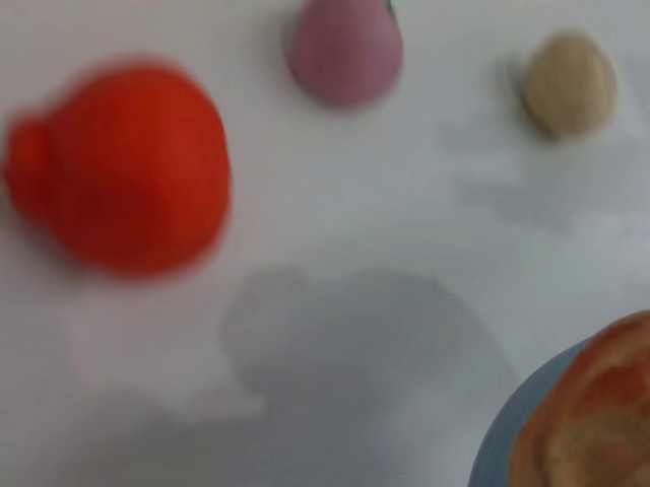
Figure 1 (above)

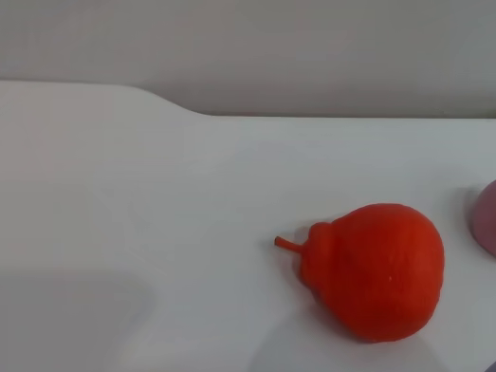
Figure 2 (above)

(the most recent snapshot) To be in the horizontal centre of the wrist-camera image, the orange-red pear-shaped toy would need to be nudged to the left.
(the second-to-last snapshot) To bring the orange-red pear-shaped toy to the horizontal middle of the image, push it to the right.
